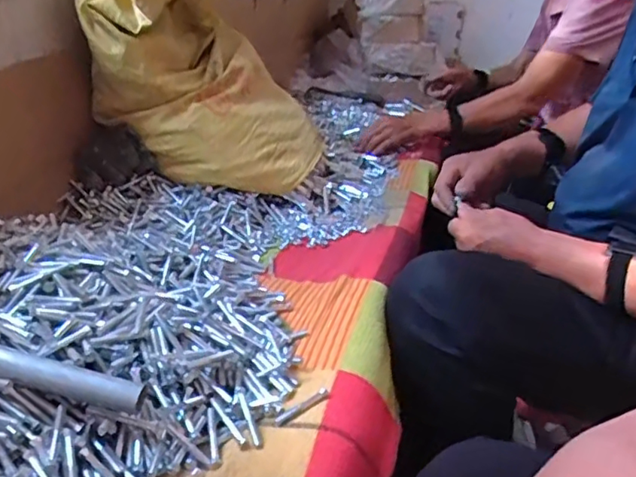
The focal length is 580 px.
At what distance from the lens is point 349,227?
93.5 cm

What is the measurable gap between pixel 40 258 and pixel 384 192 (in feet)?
2.19

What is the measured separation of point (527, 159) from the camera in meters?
0.95

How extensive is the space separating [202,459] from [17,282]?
254 millimetres

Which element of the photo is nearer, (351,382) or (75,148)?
(351,382)

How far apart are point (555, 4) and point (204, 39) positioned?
92.8 centimetres

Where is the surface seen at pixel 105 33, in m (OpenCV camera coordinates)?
(-0.288, -0.278, 0.792)

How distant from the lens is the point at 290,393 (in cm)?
55.1

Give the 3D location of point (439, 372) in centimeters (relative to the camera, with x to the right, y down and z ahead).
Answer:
(14.0, 15.6, 66.9)

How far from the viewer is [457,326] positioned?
2.109 feet

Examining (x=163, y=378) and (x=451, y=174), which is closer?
(x=163, y=378)

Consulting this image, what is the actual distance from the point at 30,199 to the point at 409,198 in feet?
2.05

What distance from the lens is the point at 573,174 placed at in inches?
32.77

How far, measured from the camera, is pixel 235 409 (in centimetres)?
51.7

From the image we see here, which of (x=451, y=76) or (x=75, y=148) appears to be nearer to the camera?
(x=75, y=148)

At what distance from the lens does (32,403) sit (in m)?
0.46

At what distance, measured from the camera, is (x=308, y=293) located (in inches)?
29.20

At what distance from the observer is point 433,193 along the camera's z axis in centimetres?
92.4

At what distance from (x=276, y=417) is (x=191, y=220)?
36.5 centimetres

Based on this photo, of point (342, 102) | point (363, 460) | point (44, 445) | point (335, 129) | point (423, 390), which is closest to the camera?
point (44, 445)

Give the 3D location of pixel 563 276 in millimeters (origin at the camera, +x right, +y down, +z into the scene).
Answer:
(298, 47, 707)

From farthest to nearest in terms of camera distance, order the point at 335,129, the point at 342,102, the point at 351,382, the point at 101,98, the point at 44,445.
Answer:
the point at 342,102
the point at 335,129
the point at 101,98
the point at 351,382
the point at 44,445

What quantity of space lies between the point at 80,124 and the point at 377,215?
1.644 ft
